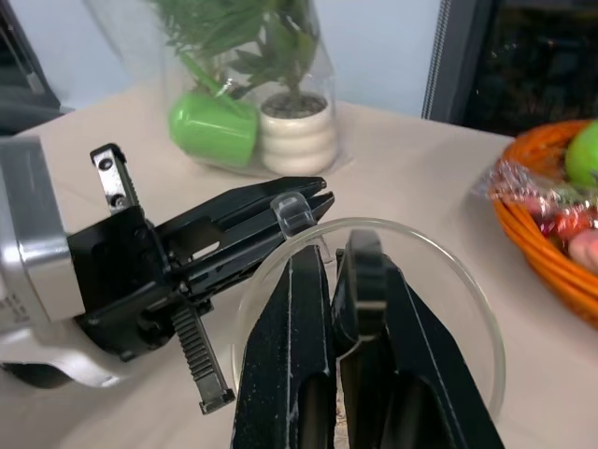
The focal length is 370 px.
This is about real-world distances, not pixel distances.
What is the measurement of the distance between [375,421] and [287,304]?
2.6 centimetres

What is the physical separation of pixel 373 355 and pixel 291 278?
23mm

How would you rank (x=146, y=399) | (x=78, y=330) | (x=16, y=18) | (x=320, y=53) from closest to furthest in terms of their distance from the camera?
(x=78, y=330) → (x=146, y=399) → (x=320, y=53) → (x=16, y=18)

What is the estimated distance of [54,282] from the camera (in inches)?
4.29

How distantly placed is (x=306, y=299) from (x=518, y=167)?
286 mm

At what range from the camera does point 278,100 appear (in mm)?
375

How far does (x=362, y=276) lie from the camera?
2.53 inches

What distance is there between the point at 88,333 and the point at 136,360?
0.039m

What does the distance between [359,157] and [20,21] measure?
1.145 meters

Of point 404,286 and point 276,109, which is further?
point 276,109

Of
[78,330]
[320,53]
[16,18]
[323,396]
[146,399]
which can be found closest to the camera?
[323,396]

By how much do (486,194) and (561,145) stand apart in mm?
117

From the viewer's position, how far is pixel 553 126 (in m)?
0.333

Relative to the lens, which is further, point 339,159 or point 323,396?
point 339,159

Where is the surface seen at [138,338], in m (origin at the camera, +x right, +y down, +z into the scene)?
(-0.065, 0.047, 0.154)

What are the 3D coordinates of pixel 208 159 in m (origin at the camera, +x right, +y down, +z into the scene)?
(-0.093, -0.073, 0.408)

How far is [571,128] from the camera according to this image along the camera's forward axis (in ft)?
1.090

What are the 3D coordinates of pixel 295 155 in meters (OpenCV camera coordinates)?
(0.002, -0.076, 0.403)

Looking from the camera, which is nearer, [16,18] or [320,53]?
[320,53]

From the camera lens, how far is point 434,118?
67.0cm

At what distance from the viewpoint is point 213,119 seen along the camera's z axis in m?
0.378

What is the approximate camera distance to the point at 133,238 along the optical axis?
0.147 m

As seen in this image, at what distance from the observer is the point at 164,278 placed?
143 millimetres
